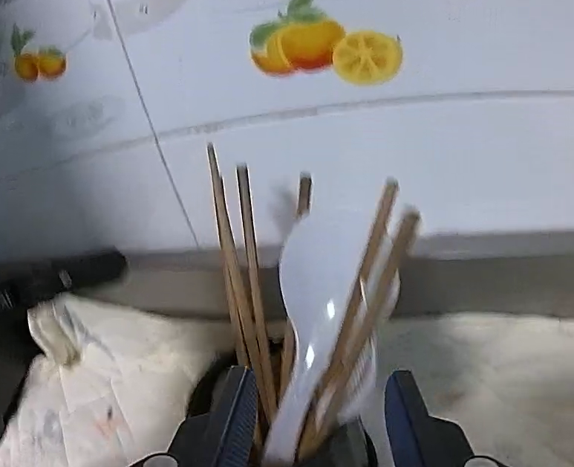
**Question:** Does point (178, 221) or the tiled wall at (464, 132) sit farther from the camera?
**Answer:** Point (178, 221) is further away.

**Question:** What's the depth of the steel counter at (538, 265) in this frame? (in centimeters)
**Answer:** Close to 29.9 centimeters.

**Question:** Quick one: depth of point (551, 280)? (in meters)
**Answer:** It's 0.303 meters away.

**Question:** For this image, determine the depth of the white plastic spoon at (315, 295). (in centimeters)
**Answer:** Approximately 26.6 centimeters.

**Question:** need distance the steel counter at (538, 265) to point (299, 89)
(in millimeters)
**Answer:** Around 214 millimeters.

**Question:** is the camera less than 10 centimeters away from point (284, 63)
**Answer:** Nope

